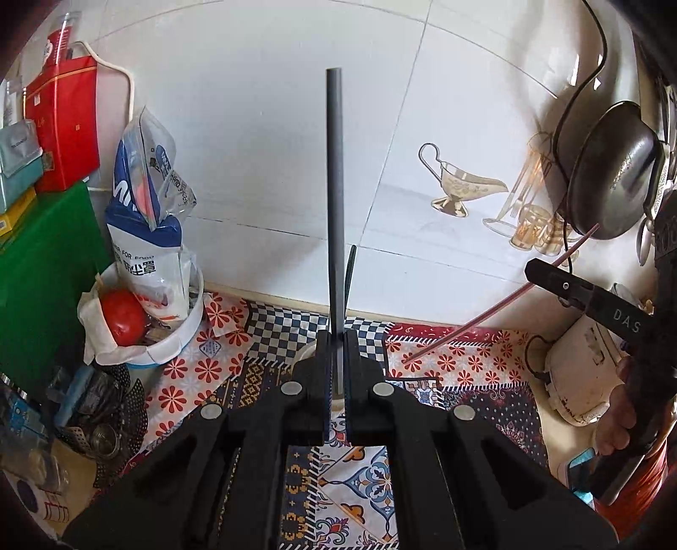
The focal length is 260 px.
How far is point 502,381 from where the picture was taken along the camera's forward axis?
42.1cm

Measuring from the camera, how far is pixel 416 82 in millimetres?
205

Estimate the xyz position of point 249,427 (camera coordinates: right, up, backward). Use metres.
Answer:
(-0.026, -0.044, -0.061)

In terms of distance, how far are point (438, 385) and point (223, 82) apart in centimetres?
53.6

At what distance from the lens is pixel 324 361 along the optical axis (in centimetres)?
9.8

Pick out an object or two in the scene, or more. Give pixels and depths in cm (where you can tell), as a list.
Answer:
- white appliance (584, 372)
- green board (42, 275)
- white tub (169, 343): 25.6 cm
- white cup (306, 354)
- dark green stick (350, 271)
- pan (609, 169)

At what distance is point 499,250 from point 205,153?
0.428m

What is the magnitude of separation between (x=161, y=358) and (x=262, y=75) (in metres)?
0.336

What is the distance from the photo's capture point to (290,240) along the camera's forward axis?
34.8cm

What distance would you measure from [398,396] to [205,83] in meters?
0.328

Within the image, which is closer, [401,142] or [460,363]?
[401,142]

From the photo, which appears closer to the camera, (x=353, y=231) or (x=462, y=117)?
(x=462, y=117)

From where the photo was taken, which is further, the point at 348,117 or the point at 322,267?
the point at 322,267

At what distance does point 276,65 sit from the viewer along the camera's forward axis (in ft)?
0.651

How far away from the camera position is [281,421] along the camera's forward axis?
6.6cm

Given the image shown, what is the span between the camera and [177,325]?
286 mm

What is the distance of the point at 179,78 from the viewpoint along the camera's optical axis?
0.193m

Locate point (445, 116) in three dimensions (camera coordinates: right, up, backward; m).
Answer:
(0.115, 0.169, -0.227)
